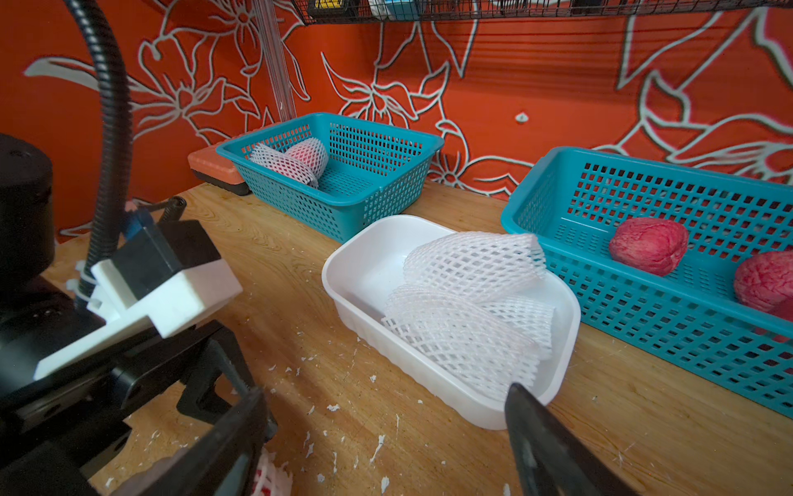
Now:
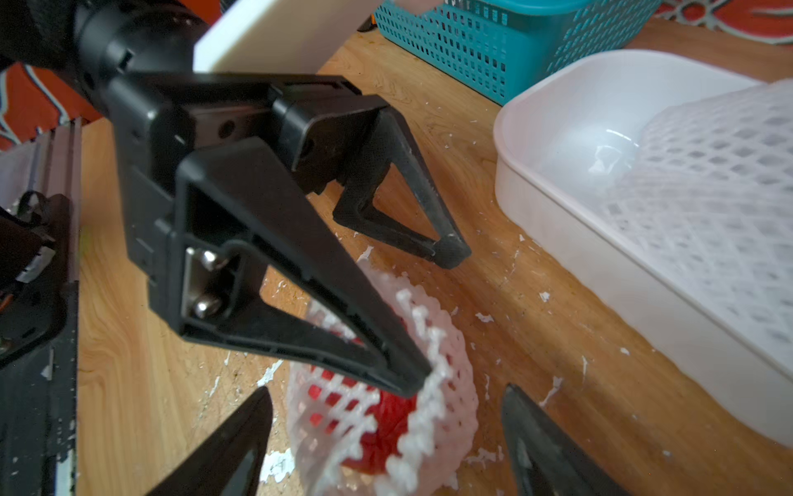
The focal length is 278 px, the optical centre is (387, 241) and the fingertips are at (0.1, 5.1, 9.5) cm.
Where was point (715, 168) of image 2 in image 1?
[431, 280]
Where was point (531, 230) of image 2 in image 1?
[360, 334]
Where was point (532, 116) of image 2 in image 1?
[351, 259]
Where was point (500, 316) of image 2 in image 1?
[344, 403]
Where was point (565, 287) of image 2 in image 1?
[385, 367]
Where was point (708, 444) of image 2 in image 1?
[464, 446]
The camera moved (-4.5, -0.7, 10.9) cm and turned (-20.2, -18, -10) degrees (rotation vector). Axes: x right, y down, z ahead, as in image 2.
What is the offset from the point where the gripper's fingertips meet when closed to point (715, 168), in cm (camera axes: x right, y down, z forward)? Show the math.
In image 1: (431, 280)
Lens distortion: small
Without the rotation = (431, 280) rotated by (20.2, 18, 10) degrees = (530, 196)
Shift in x = 530 - 715 = -185 px
Pixels from centre = 530 - 387 = 143 px
Depth = (focal length * move right - pixels from centre * move ahead) / shift = (278 * (-4.5) - 143 * 10.9) / (-185) = (-1251 - 1558.7) / (-185) = -2809.7 / (-185) = 15.2 cm
Right of the camera ≈ 18.0 cm
Down from the camera ≈ -3.7 cm
Offset = (right, down, depth) - fingertips = (18.0, -3.7, 15.2) - (0.1, 5.1, 9.5) = (17.9, -8.8, 5.7) cm
Would closing now pinch that exact spot? no
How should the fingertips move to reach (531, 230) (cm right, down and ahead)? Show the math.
In image 1: (360, 334)
Lens distortion: small
Without the rotation = (360, 334) rotated by (20.2, 18, 10) degrees = (441, 235)
Shift in x = 441 - 531 = -90 px
Pixels from centre = 441 - 387 = 54 px
Depth = (focal length * move right - pixels from centre * move ahead) / shift = (278 * (-4.5) - 54 * 10.9) / (-90) = (-1251 - 588.6) / (-90) = -1839.6 / (-90) = 20.4 cm
Right of the camera = (x - centre x) * depth / focal length = (531 - 387) * 20.4 / 278 = 10.6 cm
Down from the camera = (y - centre y) * depth / focal length = (230 - 241) * 20.4 / 278 = -0.8 cm
Offset = (right, down, depth) - fingertips = (10.6, -0.8, 20.4) - (0.1, 5.1, 9.5) = (10.5, -5.9, 10.9) cm
Would closing now pinch that exact spot? no
